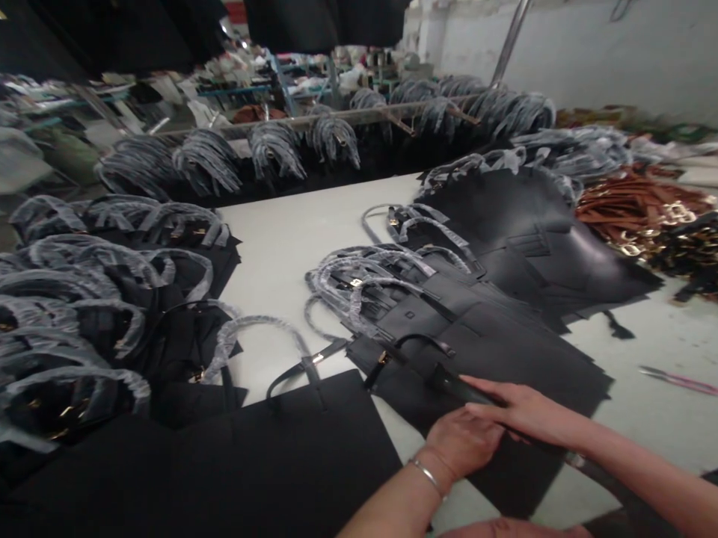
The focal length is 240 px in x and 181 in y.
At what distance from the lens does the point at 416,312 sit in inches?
20.19

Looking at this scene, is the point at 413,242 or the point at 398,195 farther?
the point at 398,195

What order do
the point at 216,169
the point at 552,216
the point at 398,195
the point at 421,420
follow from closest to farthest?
1. the point at 421,420
2. the point at 552,216
3. the point at 398,195
4. the point at 216,169

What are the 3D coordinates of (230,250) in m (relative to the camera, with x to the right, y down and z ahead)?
(-0.408, -0.075, 0.762)

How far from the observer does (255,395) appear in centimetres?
43.7

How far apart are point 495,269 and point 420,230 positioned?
0.903 ft

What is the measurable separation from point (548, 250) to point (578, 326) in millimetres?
231

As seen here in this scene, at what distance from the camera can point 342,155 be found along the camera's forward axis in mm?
1247

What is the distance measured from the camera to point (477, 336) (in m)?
0.473

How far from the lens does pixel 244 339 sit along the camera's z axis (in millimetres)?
544

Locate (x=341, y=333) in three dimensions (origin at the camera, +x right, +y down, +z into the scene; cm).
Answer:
(-3.8, 19.4, 52.8)

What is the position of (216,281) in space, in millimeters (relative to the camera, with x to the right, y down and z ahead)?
(-398, 49, 669)

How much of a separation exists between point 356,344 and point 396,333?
91 mm

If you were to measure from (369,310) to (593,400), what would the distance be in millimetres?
448

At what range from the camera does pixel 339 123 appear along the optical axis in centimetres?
109.5

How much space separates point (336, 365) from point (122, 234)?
0.804 metres

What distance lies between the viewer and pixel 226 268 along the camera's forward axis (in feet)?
2.316

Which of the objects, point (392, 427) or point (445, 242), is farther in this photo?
point (445, 242)

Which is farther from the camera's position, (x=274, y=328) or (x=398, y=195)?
(x=398, y=195)

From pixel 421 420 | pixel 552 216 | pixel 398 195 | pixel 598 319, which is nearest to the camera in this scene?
pixel 421 420

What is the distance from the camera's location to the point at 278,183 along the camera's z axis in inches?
43.25

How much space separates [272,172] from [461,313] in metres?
1.071

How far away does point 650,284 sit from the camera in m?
0.557
